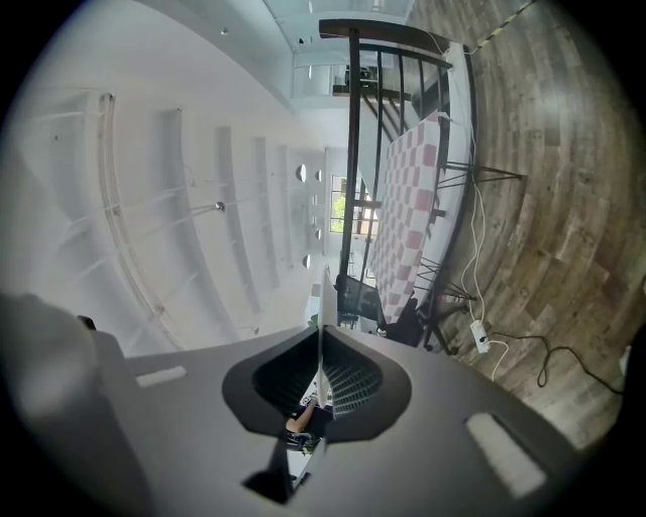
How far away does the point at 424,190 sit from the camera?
551mm

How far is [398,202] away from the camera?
2.678 feet

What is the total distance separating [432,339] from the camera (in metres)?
1.338

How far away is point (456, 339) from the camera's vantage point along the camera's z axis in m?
0.999

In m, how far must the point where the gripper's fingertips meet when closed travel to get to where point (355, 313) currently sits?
1.641

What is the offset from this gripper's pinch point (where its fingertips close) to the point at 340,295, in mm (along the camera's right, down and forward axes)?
(180, 359, 1433)

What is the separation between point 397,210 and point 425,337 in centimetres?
137.0

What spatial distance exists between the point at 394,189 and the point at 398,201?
0.436 ft

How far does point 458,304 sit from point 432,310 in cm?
30.2

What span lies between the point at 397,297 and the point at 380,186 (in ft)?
3.080

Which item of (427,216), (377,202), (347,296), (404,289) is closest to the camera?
(427,216)

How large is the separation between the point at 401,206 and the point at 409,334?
37.12 inches

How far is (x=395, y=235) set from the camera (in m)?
0.858

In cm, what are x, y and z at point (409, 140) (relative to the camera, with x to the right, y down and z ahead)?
(42.8, -57.3, 60.5)

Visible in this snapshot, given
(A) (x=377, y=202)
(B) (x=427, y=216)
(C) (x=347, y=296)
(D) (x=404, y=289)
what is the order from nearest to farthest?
1. (B) (x=427, y=216)
2. (D) (x=404, y=289)
3. (A) (x=377, y=202)
4. (C) (x=347, y=296)

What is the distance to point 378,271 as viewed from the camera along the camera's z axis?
1.201m

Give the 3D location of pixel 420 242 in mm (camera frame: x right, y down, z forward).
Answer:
(456, -58, 654)

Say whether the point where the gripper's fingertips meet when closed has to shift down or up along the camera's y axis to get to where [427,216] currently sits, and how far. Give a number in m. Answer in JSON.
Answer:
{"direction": "up", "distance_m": 0.224}

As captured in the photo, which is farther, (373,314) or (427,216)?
(373,314)

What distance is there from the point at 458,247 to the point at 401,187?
938mm

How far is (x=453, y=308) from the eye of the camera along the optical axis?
1053 mm

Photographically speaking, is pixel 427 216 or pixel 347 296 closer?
pixel 427 216

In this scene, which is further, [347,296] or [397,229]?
[347,296]

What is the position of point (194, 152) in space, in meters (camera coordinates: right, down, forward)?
(-2.429, -1.920, 2.040)

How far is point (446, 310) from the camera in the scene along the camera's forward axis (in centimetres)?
113.6

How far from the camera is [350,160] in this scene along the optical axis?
1.128 meters
